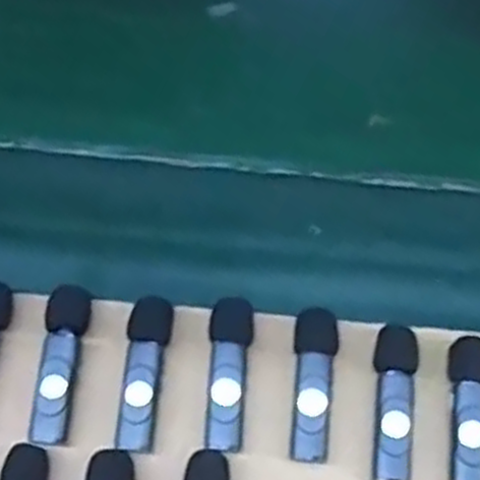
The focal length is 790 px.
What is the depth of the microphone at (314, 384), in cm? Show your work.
Opposite edges: (317, 307), (312, 462)
Physical span across the view ~ 6.6 cm
Span in the image = sqrt((317 - 312)**2 + (462 - 307)**2) = 155 px
Depth = focal length * physical span / span in the image = 790 * 6.6 / 155 = 33.6 cm
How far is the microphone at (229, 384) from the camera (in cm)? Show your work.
Opposite edges: (232, 298), (226, 452)
Physical span across the view ~ 6.6 cm
Span in the image = sqrt((232 - 226)**2 + (452 - 298)**2) = 154 px
Depth = focal length * physical span / span in the image = 790 * 6.6 / 154 = 33.9 cm
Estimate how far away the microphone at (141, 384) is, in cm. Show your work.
Opposite edges: (156, 296), (129, 451)
Physical span across the view ~ 6.7 cm
Span in the image = sqrt((156 - 129)**2 + (451 - 296)**2) = 157 px
Depth = focal length * physical span / span in the image = 790 * 6.7 / 157 = 33.7 cm
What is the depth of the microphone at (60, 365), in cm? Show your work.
Opposite edges: (72, 284), (49, 445)
Physical span across the view ~ 6.8 cm
Span in the image = sqrt((72 - 49)**2 + (445 - 284)**2) = 163 px
Depth = focal length * physical span / span in the image = 790 * 6.8 / 163 = 33.0 cm
